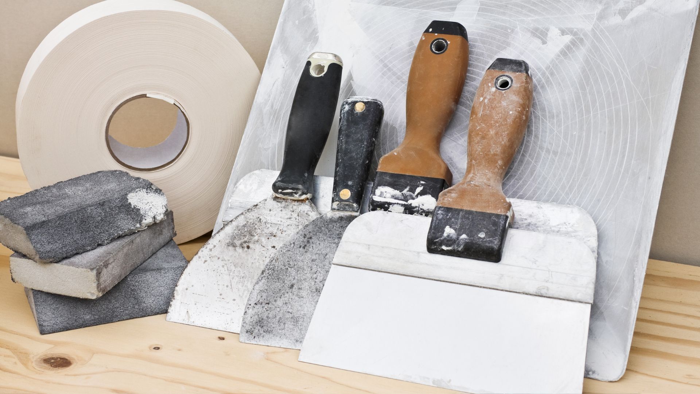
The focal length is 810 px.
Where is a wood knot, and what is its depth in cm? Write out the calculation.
Location: (53, 362)
Edge pixels: (34, 363), (75, 361)
Size in pixels = √((75 − 34)² + (363 − 361)²) = 41 px
Actual size ≈ 2.9 cm
Depth = focal length × actual size ÷ size in pixels = 810 × 2.9 ÷ 41 = 57.3 cm
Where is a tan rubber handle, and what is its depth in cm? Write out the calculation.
Location: (430, 104)
Edge pixels: (412, 174), (450, 22)
Size in pixels = √((450 − 412)² + (174 − 22)²) = 157 px
Actual size ≈ 12.6 cm
Depth = focal length × actual size ÷ size in pixels = 810 × 12.6 ÷ 157 = 65.0 cm
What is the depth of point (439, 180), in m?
0.628
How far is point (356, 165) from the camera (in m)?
0.650
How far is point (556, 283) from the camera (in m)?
0.555
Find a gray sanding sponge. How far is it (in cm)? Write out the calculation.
Location: (92, 264)
Edge pixels: (22, 285), (174, 235)
Size in pixels = √((174 − 22)² + (285 − 235)²) = 160 px
Actual size ≈ 11.8 cm
Depth = focal length × actual size ÷ size in pixels = 810 × 11.8 ÷ 160 = 59.7 cm
